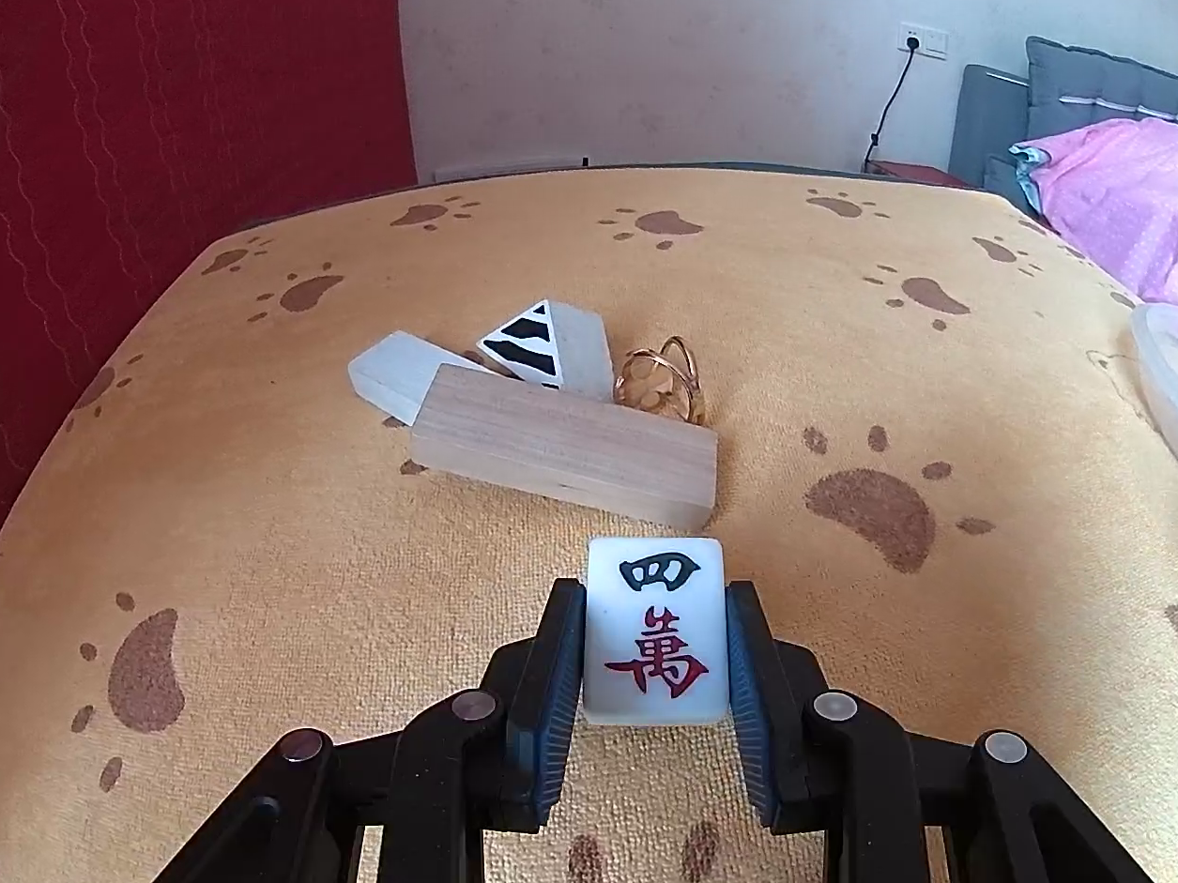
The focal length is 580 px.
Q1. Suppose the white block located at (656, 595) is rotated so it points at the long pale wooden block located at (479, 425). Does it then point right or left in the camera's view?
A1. Left

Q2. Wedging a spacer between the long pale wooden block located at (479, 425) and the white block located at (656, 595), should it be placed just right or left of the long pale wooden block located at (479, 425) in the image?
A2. Right

